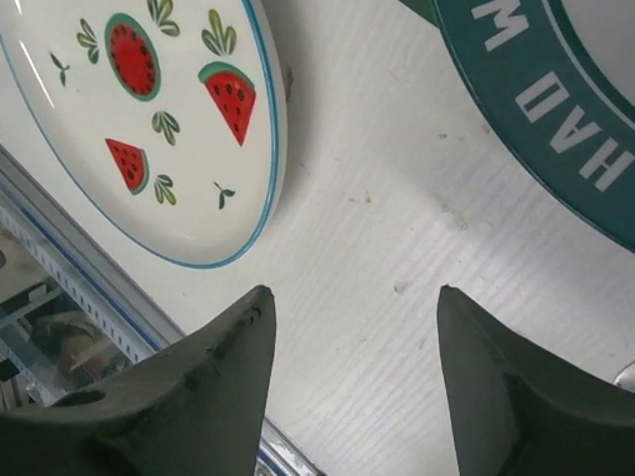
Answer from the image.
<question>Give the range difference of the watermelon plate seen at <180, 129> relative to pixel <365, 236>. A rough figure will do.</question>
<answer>0.04 meters</answer>
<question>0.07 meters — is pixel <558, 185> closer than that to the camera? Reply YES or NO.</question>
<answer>NO</answer>
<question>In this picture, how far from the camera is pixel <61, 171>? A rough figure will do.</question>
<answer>0.40 meters</answer>
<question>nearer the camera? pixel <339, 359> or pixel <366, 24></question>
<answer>pixel <366, 24></answer>
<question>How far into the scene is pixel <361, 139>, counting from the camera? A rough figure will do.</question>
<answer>0.21 meters</answer>
